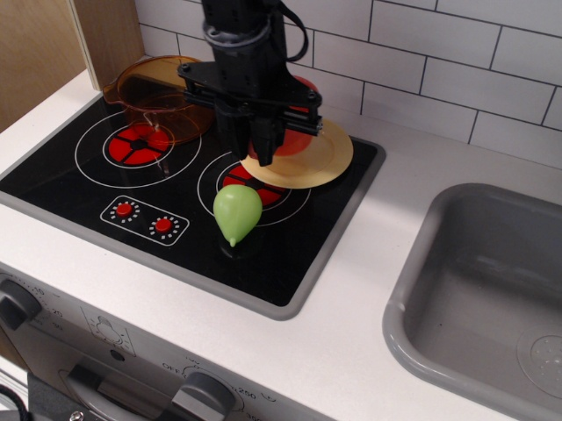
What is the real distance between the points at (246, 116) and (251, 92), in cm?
3.3
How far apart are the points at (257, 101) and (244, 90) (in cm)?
1.1
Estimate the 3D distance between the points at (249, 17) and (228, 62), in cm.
3.8
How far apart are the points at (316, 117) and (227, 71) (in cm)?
6.4
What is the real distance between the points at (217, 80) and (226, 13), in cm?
6.5
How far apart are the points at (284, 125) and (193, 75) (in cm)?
6.9
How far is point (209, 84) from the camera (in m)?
0.35
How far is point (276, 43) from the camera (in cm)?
33.4
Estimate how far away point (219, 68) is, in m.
0.33
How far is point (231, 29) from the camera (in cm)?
29.7
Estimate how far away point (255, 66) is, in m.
0.31
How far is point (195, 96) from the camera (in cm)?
36.8
